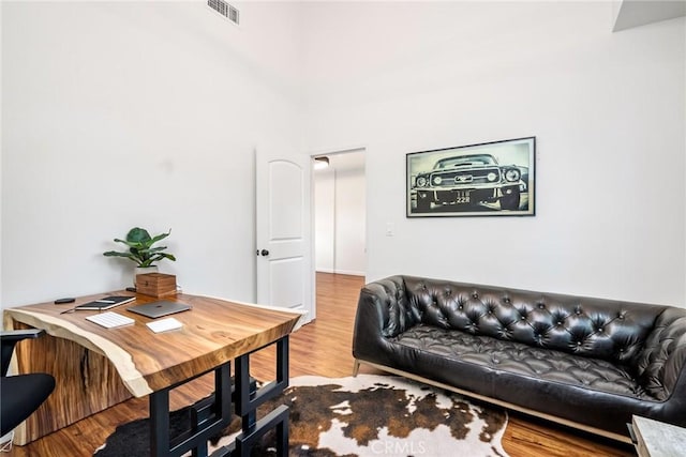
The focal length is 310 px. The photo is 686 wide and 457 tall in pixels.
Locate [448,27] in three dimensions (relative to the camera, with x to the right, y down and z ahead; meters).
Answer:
(1.03, -1.97, 2.99)

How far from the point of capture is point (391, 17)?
3305mm

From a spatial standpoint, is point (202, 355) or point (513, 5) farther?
point (513, 5)

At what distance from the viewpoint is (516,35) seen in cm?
268

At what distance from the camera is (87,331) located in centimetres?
132

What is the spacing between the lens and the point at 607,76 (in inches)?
92.1

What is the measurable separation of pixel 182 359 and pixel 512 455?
1.71m

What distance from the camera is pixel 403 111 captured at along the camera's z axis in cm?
327

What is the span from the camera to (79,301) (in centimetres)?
188

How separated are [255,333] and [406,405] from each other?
1301 millimetres

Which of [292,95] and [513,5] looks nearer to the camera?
[513,5]

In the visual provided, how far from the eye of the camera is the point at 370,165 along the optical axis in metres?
3.48

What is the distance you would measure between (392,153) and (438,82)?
81 centimetres

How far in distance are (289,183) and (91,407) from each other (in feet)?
8.30

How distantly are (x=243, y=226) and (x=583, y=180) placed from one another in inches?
122

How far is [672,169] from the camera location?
7.08 feet

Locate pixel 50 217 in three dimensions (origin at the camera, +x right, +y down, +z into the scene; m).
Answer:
(-1.84, -0.07, 1.93)

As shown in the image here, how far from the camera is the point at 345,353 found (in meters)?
2.88

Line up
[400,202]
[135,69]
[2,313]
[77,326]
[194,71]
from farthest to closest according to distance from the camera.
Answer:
[400,202] > [194,71] > [135,69] > [2,313] > [77,326]

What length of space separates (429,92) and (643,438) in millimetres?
2958

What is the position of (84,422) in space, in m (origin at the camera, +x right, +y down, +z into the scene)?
(-1.61, 1.20, 1.89)

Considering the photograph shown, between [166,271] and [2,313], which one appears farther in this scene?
[166,271]

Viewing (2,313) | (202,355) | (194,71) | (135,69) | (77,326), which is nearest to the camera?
(202,355)
